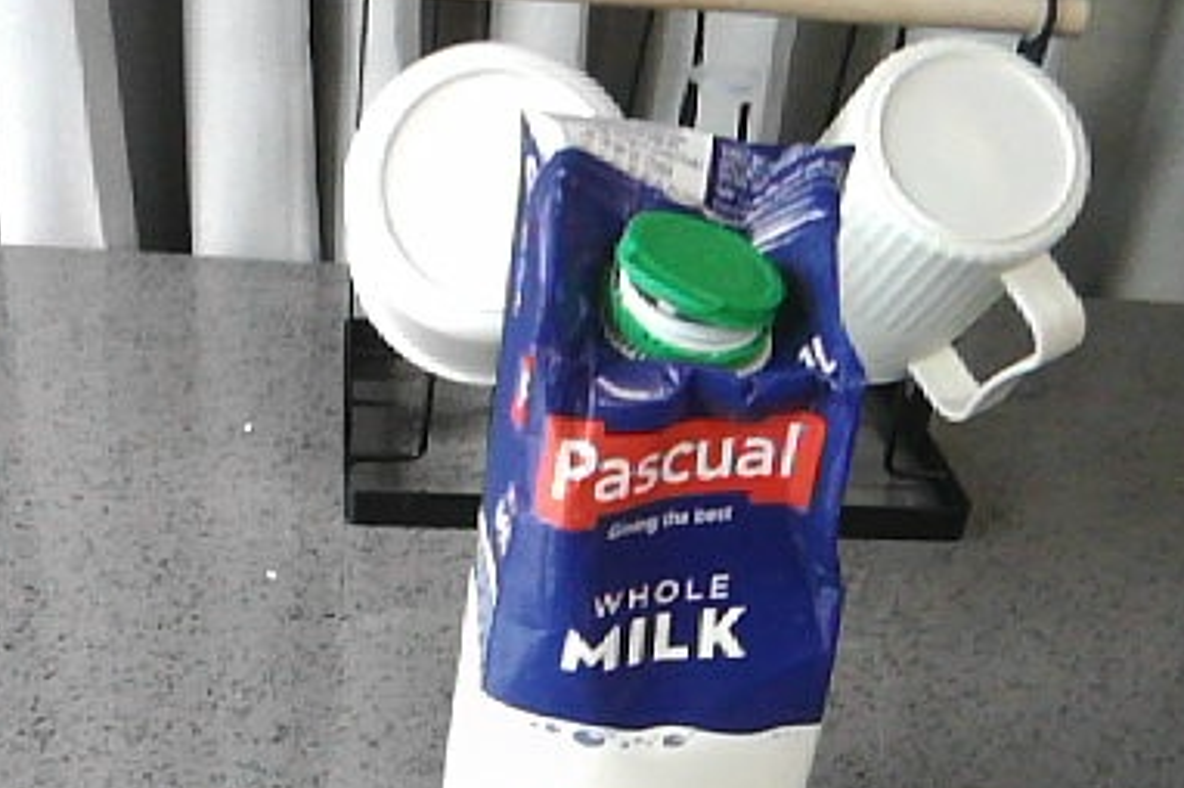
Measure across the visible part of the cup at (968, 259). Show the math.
Physical span ≈ 11.8 cm
Opposite edges: (941, 38), (987, 407)
Span in pixels = sqrt((987 - 941)^2 + (407 - 38)^2) = 372 px
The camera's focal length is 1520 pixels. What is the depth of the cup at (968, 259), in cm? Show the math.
Distance from the camera = focal length * physical span / span in pixels = 1520 * 11.8 / 372 = 48.2 cm
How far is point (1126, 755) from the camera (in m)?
0.461
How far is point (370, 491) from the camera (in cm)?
51.5
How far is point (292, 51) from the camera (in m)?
0.629
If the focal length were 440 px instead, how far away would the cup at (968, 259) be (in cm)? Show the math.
Distance from the camera = focal length * physical span / span in pixels = 440 * 11.8 / 372 = 14.0 cm
